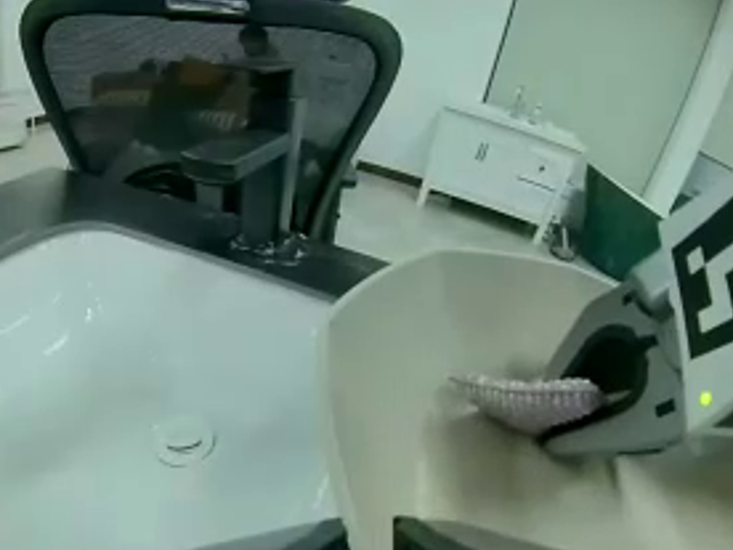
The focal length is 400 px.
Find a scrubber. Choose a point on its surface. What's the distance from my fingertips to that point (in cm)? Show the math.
Where the fingertips would meet: pixel (397, 511), depth ≈ 11.0 cm
Scrubber: pixel (527, 399), depth ≈ 21.4 cm
Forward = object depth − fingertip depth = 21.4 − 11.0 = 10.4 cm
Right of the fingertips ≈ 8.0 cm
Down from the fingertips ≈ -1.3 cm
Straight-line distance = √(forward² + right² + down²) = √(10.4² + 8.0² + (-1.3)²) = 13.2 cm
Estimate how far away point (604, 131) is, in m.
2.823
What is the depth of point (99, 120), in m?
0.462
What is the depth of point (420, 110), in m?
3.011
